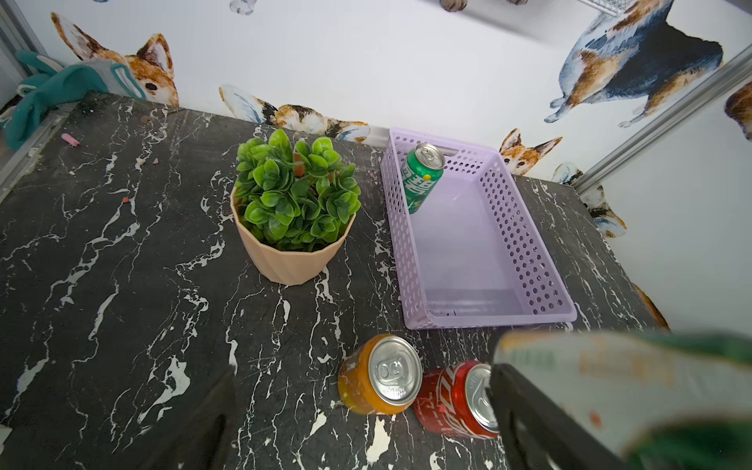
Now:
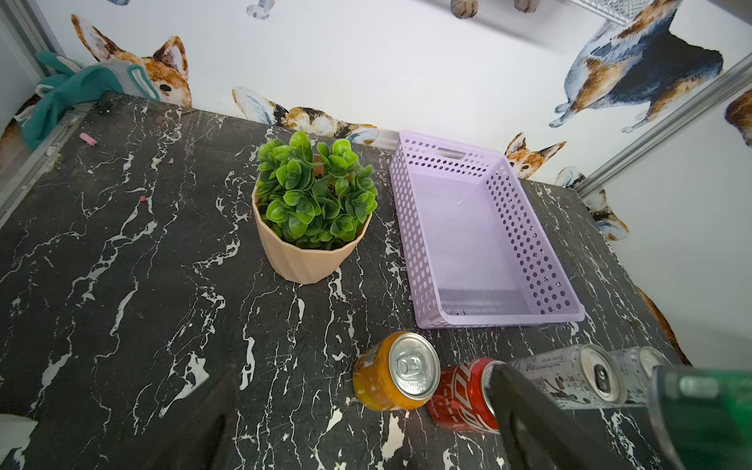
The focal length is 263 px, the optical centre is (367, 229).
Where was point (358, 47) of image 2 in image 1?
[346, 43]
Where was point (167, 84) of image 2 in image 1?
[152, 83]
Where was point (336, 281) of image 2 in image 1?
[323, 282]
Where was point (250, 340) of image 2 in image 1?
[233, 343]
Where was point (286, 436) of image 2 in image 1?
[268, 441]
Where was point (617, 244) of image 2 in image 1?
[615, 241]
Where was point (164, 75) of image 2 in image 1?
[149, 73]
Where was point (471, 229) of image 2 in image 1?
[464, 228]
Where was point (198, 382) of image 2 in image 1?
[179, 386]
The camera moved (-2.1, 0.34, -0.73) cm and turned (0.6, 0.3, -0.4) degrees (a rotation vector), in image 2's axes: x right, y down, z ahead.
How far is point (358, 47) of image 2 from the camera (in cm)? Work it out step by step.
In image 1: (346, 43)
Lens distortion: small, but non-square pixels can throw off triangulation
Estimated depth ≈ 44.6 cm
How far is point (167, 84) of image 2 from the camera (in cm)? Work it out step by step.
In image 1: (152, 83)
Lens distortion: small, but non-square pixels can throw off triangulation
Estimated depth ≈ 46.8 cm
